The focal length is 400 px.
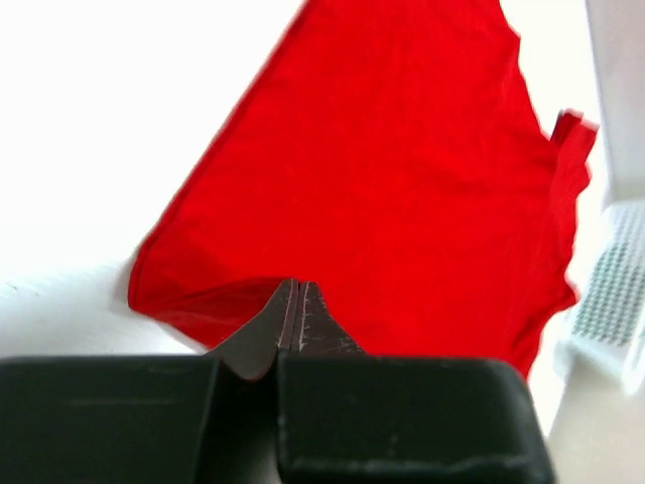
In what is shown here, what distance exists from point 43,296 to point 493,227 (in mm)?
412

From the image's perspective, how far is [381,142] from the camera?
282 mm

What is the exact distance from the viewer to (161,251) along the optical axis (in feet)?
0.630

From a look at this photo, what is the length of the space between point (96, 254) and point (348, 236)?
159mm

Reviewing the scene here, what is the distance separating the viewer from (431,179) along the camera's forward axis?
0.334 m

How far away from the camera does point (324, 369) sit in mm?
33

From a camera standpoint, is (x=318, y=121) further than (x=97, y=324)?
Yes

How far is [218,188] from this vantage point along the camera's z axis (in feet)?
0.673

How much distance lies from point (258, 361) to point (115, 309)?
136 mm

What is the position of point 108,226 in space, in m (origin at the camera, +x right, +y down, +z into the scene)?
(-0.091, -0.009, 0.174)

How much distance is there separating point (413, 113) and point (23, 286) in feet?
0.879

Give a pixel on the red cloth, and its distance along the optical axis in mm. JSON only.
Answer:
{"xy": [403, 151], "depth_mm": 301}

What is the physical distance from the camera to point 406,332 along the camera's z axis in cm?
35.3

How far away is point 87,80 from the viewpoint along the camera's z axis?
0.517 feet

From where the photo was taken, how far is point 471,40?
13.21 inches

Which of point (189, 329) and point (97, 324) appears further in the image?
point (189, 329)

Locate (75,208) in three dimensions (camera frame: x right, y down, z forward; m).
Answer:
(-0.100, -0.016, 0.164)
